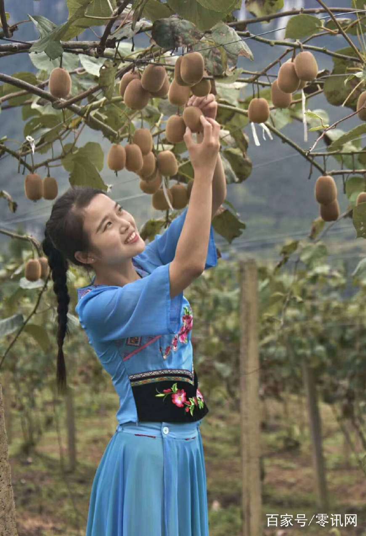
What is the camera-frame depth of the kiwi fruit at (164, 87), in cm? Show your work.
Opposite edges: (167, 75), (152, 97)
True span across the view ≈ 5.8 cm
Apparent span = √((167 − 152)² + (97 − 75)²) = 27 px
Focal length ≈ 1470 px
Distance from the camera = focal length × true span ÷ apparent span = 1470 × 5.8 ÷ 27 = 315.8 cm
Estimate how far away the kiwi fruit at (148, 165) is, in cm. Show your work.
Opposite edges: (152, 151), (143, 179)
True span across the view ≈ 7.0 cm
Apparent span = √((152 − 143)² + (179 − 151)²) = 29 px
Distance from the camera = focal length × true span ÷ apparent span = 1470 × 7.0 ÷ 29 = 354.8 cm
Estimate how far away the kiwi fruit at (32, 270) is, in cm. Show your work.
Opposite edges: (32, 258), (32, 281)
True span across the view ≈ 6.1 cm
Apparent span = 281 − 258 = 23 px
Distance from the camera = focal length × true span ÷ apparent span = 1470 × 6.1 ÷ 23 = 389.9 cm
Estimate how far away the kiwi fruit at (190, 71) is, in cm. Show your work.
Opposite edges: (192, 52), (192, 85)
True span across the view ≈ 7.1 cm
Apparent span = 85 − 52 = 33 px
Distance from the camera = focal length × true span ÷ apparent span = 1470 × 7.1 ÷ 33 = 316.3 cm
